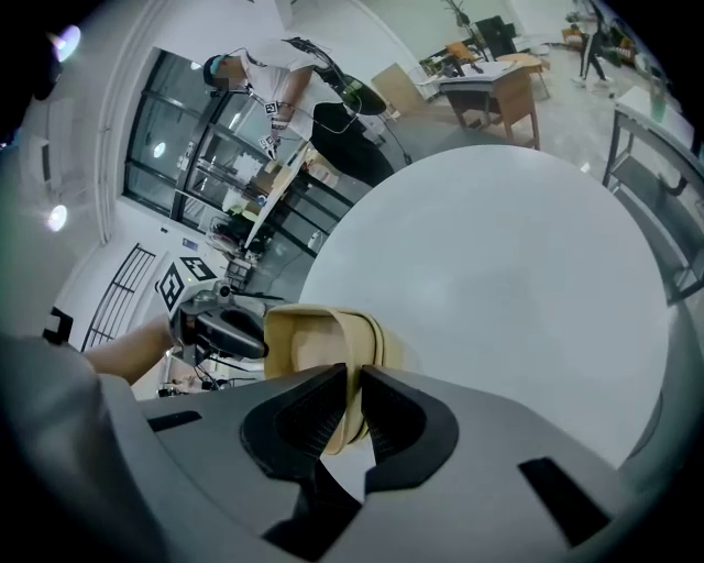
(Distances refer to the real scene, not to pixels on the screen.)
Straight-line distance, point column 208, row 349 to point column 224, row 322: 2.4 in.
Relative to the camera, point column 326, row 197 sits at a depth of 92.5 in.
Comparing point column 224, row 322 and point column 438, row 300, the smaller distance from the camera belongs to point column 438, row 300.
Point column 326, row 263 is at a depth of 12.3 in.
